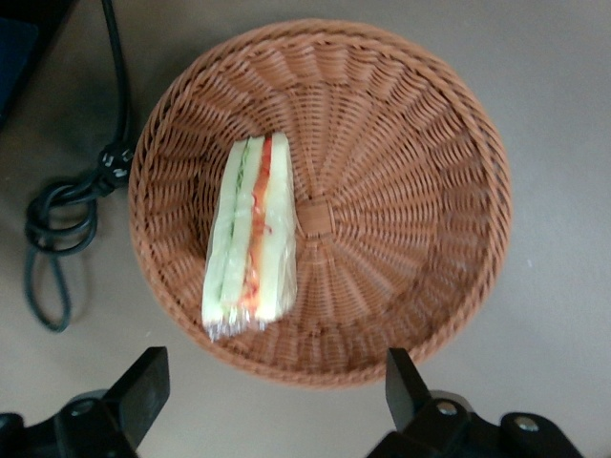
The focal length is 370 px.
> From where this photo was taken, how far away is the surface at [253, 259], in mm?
Around 245 mm.
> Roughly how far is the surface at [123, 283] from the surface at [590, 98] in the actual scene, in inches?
Around 17.6 in.
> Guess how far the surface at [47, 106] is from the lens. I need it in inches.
Around 12.6 in.
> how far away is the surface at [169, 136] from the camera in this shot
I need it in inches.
Around 11.0 in.
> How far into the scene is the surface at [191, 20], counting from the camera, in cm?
Around 29.4 cm.
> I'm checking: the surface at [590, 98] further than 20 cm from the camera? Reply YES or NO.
YES.
